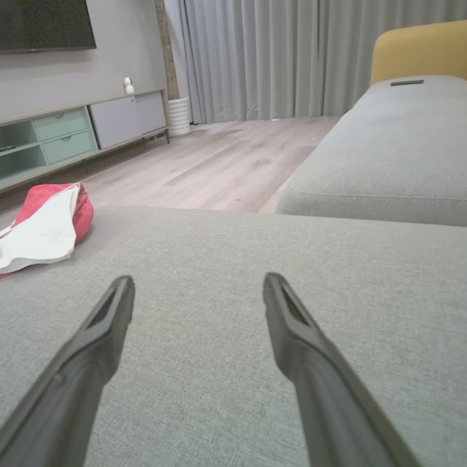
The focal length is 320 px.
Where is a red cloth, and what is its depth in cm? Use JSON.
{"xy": [39, 193], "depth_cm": 49.8}
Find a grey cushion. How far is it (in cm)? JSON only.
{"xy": [460, 313], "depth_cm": 22.3}
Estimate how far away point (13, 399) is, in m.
0.237
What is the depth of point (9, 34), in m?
2.026
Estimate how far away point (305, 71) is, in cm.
330.1
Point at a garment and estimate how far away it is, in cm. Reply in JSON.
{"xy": [51, 226], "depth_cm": 41.1}
